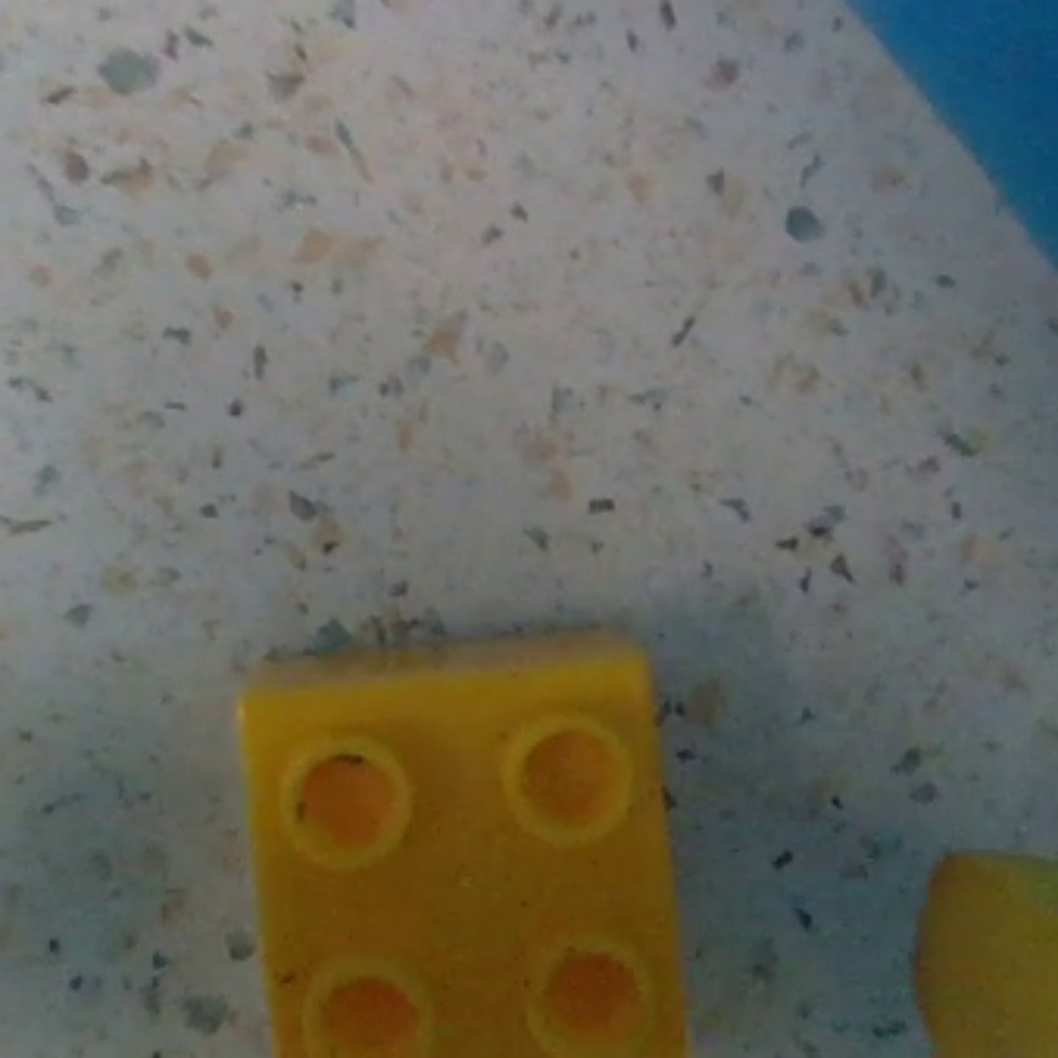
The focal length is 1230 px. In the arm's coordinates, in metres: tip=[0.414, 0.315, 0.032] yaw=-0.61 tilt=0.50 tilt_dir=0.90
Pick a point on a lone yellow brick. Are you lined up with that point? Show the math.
Lone yellow brick: at (463, 859)
Spot straight below the gripper: (400, 918)
Error right in the picture ≈ 0.005 m
Error up in the picture ≈ 0.006 m
Picture right, in the arm's axes = (cos(yaw), sin(yaw)) = (cos(-0.61), sin(-0.61)) = (0.820, -0.573)
Picture up, in the arm's axes = (-sin(yaw), cos(yaw)) = (0.573, 0.820)
Move = error right · picture right + error up · picture up = 0.005 · (0.820, -0.573) + 0.006 · (0.573, 0.820) = (0.008, 0.002) m
Target = tip + move = (0.414, 0.315) + (0.008, 0.002) = (0.422, 0.317) m
Distance to move = √(0.008² + 0.002²) = 0.008 m
Lined up (within 0.02 m)? 0.008 < 0.02, so yes
